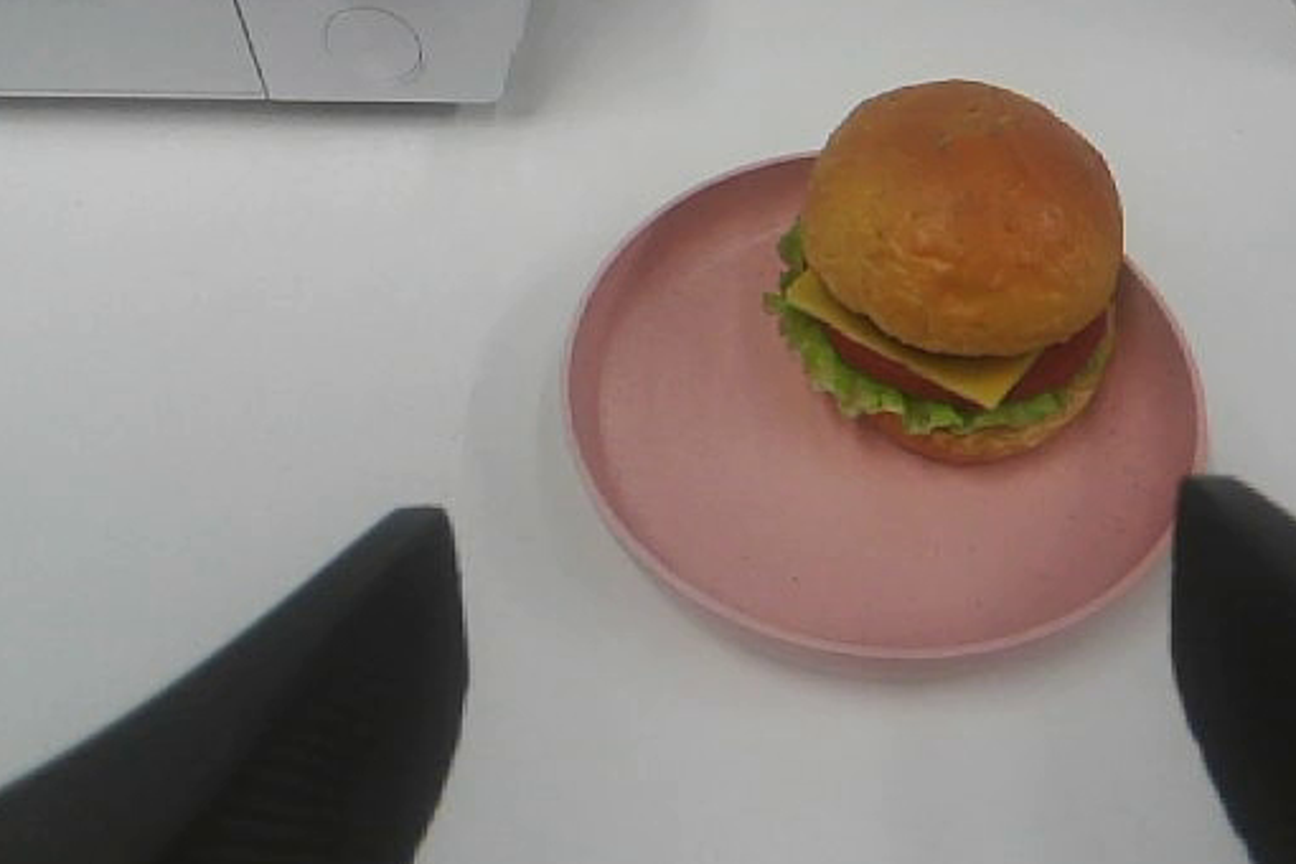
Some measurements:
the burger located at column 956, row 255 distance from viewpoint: 35 centimetres.
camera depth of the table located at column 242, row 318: 44 centimetres.
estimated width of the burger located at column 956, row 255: 11 centimetres.
